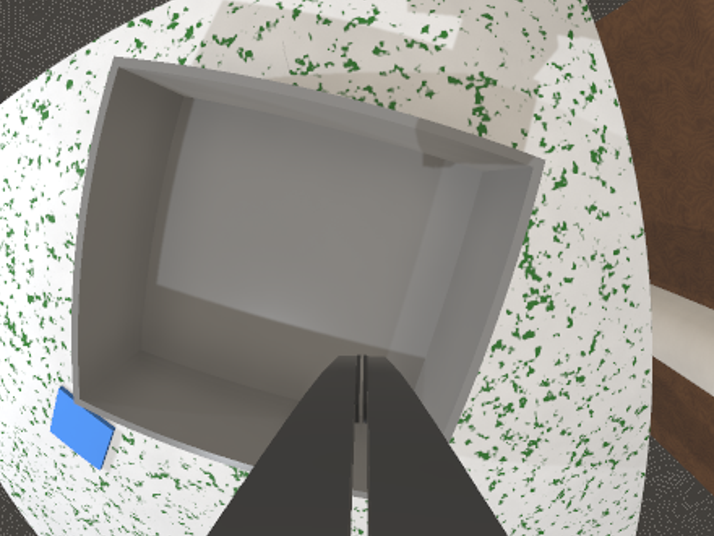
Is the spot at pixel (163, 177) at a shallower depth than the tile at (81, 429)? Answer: Yes
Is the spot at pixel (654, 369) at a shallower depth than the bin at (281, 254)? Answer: No
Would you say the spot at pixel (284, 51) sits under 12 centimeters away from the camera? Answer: No
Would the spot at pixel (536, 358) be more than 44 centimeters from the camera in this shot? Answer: No
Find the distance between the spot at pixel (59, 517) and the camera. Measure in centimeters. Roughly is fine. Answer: Looks like 32 centimeters.
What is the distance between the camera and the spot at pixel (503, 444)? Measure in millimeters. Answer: It's roughly 276 millimeters from the lens.
